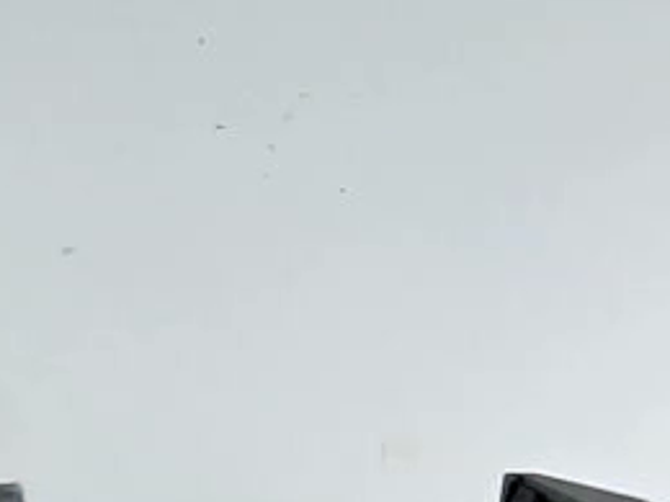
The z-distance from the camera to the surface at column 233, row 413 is 13.5 centimeters.
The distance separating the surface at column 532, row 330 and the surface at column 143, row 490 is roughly 7.5 centimeters.
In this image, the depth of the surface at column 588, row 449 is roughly 12.6 centimeters.
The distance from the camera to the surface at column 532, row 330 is 14.5 centimeters.
